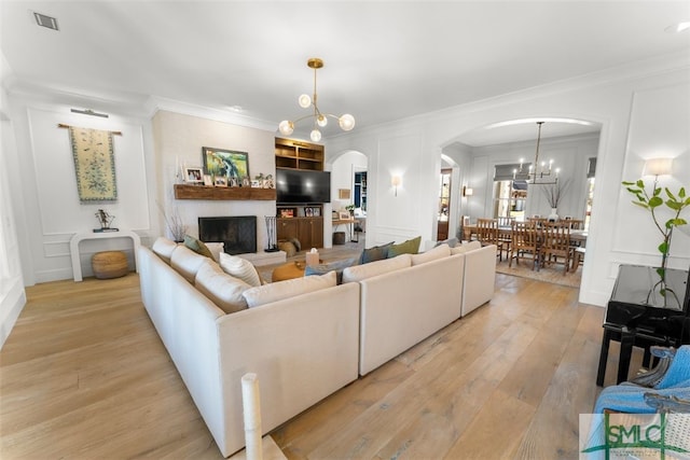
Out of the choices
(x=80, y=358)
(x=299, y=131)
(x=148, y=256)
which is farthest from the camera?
(x=299, y=131)

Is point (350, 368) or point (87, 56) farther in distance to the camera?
point (87, 56)

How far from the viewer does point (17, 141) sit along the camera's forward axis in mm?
3832

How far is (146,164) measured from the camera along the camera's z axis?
4.80 m

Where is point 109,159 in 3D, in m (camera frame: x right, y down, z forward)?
(-3.86, -1.15, 4.50)

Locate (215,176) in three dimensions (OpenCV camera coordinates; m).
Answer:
(-2.34, -0.97, 4.94)

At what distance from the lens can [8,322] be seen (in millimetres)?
2643

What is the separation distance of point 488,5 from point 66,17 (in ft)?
11.5

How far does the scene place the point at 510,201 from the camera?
7773 millimetres

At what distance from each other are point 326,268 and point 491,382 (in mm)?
1473

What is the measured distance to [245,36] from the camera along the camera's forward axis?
255 centimetres

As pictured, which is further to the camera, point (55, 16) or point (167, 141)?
point (167, 141)

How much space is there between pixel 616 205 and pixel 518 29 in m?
2.49

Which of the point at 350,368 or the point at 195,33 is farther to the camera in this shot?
the point at 195,33

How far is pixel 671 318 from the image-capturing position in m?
1.64

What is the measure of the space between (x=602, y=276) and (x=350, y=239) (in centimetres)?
602

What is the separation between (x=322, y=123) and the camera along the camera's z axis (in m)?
3.14

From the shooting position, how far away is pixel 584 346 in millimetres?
2512

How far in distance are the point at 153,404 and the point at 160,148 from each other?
408cm

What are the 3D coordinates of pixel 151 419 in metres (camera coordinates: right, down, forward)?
(-1.16, 1.14, 1.65)

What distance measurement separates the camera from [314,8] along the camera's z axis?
2.17 m

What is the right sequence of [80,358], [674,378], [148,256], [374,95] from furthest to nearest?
[374,95] → [148,256] → [80,358] → [674,378]

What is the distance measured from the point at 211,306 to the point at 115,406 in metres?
1.11
